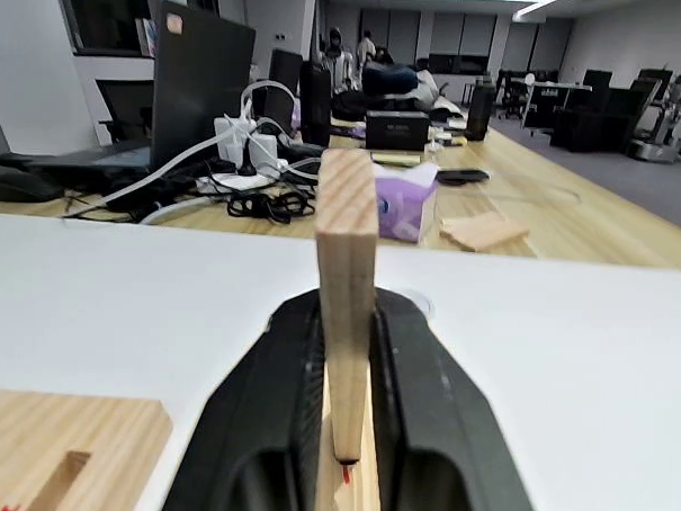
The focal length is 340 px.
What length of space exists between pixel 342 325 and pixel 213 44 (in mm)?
703

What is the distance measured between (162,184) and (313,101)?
59.6cm

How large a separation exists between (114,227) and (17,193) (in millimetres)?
231

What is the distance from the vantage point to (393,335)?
0.237 ft

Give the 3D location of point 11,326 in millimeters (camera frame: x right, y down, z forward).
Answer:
(-264, 58, 274)

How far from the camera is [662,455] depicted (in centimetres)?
19.5

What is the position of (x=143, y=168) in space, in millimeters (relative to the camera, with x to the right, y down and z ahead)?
(-325, -143, 582)

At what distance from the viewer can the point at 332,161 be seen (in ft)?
0.30

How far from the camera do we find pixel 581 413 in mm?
222

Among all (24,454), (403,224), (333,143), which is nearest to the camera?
(24,454)

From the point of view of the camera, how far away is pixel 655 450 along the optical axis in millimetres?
198

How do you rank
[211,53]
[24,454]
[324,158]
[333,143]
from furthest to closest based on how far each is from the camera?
[333,143] > [211,53] > [24,454] > [324,158]

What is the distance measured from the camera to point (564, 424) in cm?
21.3

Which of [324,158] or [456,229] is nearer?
[324,158]

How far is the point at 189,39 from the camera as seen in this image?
1.828 ft

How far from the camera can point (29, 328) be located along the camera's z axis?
27.4 centimetres

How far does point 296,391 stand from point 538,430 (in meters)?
0.22

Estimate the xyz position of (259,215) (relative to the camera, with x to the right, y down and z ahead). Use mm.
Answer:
(-125, -61, 533)

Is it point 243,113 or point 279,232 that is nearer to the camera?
point 279,232

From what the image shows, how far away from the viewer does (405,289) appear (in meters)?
0.35

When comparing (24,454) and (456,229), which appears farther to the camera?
(456,229)

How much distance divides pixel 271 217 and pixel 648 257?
0.54m

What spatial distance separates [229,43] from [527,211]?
25.22 inches
